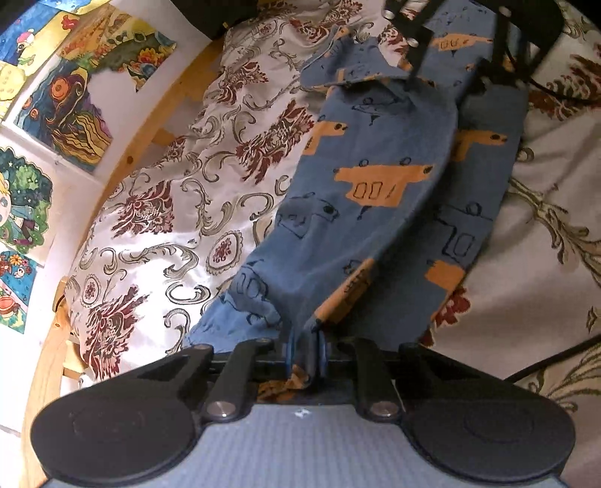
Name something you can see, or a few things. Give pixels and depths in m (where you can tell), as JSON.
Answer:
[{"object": "patterned bedspread", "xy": [158, 233], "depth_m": 0.458}, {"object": "black cable", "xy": [547, 361]}]

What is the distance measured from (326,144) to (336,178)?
4.6 centimetres

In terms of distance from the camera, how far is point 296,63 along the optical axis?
19.66 inches

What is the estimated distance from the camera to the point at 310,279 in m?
0.196

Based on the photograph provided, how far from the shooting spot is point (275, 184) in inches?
13.92

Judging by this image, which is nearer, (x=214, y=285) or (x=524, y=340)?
(x=524, y=340)

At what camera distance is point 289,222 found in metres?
0.245

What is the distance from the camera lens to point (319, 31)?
18.34 inches

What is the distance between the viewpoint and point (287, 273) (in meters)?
0.213

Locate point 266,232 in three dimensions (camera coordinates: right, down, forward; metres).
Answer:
(-0.040, -0.031, 0.299)

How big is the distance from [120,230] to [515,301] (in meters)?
0.594

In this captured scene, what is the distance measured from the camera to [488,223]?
0.464 ft

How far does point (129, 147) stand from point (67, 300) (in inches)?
17.97

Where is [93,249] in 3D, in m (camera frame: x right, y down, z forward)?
(-0.435, -0.024, 0.457)

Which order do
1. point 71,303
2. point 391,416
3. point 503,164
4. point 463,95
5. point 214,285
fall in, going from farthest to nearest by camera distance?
point 71,303 → point 214,285 → point 463,95 → point 503,164 → point 391,416

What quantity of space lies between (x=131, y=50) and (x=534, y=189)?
1.068 m

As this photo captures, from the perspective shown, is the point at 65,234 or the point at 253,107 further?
the point at 65,234

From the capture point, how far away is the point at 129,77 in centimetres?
61.5
